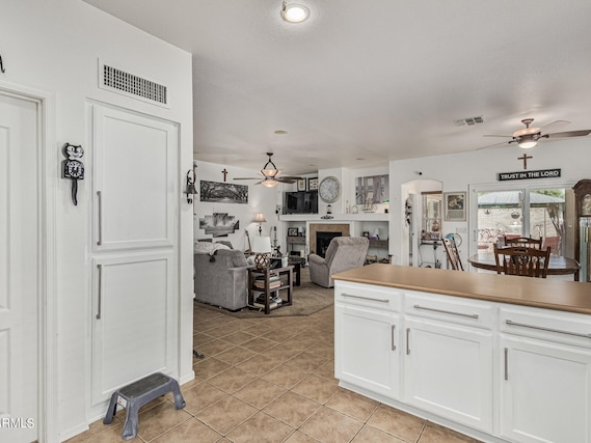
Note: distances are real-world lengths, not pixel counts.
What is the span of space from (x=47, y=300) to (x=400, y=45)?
308 cm

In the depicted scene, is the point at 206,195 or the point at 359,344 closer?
the point at 359,344

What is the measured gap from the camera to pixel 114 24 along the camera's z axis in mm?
2168

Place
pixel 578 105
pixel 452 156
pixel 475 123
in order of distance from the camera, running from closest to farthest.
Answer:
pixel 578 105, pixel 475 123, pixel 452 156

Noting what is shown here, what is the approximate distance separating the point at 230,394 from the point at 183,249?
119 centimetres

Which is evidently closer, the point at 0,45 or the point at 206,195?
the point at 0,45

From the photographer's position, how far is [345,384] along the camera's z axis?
247 cm

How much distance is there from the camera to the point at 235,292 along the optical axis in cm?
461

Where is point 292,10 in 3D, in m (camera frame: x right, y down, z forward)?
(-0.02, -1.38, 2.06)

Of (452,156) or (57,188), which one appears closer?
(57,188)

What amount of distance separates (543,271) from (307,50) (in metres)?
3.18

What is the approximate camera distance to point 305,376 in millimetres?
2712

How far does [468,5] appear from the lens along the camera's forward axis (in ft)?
6.84

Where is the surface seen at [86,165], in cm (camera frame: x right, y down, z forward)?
(-134, -36, 202)

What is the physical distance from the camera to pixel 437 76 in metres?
3.12

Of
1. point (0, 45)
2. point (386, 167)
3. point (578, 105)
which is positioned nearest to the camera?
point (0, 45)

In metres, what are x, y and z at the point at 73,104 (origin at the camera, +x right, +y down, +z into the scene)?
(-1.39, -0.73, 1.96)

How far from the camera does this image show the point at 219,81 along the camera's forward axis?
3.28 m

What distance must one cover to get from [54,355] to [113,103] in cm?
165

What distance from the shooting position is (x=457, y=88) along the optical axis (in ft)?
11.2

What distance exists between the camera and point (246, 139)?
222 inches

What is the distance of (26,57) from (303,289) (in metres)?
5.05

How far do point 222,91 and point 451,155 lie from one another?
5249 millimetres
